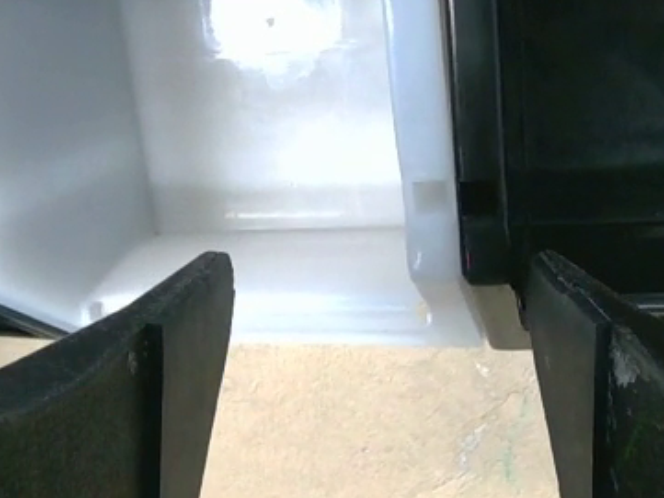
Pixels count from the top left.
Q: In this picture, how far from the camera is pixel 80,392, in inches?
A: I'd say 3.2 inches.
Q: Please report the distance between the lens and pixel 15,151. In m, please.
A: Pixel 15,151 sits about 0.180 meters away.
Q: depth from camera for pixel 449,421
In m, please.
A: 0.243 meters, roughly.
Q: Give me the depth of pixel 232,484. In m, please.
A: The camera is 0.278 meters from pixel 232,484.
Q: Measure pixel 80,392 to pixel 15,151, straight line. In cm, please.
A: It comes to 11.7 centimeters.
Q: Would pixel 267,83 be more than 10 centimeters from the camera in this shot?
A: Yes.
